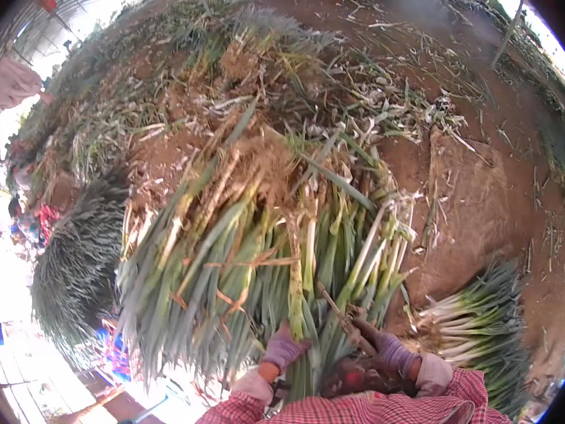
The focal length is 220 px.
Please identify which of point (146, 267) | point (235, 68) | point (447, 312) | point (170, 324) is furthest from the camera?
point (235, 68)

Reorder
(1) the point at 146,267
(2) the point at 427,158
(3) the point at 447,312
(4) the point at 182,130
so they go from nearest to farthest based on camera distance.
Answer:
(1) the point at 146,267, (3) the point at 447,312, (2) the point at 427,158, (4) the point at 182,130

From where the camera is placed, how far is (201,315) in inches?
22.83

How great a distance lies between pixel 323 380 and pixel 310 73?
84.14 inches

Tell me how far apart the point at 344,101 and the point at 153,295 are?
175.4 cm

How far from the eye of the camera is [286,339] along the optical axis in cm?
40.6

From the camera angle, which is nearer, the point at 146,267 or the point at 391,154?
the point at 146,267

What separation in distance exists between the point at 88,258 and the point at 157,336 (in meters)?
1.519

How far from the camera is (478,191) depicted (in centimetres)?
122.0

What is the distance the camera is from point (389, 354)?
0.318 meters

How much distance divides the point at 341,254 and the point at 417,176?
100.4 cm

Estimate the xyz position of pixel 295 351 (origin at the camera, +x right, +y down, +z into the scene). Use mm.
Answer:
(30, 290, 384)

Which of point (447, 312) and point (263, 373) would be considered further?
point (447, 312)

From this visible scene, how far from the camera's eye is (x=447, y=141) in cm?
136.1

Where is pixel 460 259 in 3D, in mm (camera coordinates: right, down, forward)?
(1196, 306, 1064)

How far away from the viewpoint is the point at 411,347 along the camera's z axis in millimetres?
961

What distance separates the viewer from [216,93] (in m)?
1.667

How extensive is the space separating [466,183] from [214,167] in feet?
5.735

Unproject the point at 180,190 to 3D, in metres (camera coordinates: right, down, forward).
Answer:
(-0.365, -0.079, 0.719)

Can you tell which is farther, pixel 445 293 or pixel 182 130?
pixel 182 130

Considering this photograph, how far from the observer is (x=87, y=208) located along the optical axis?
1357 millimetres

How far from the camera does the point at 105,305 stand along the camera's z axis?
1.463 metres

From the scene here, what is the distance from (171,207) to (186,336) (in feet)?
1.511
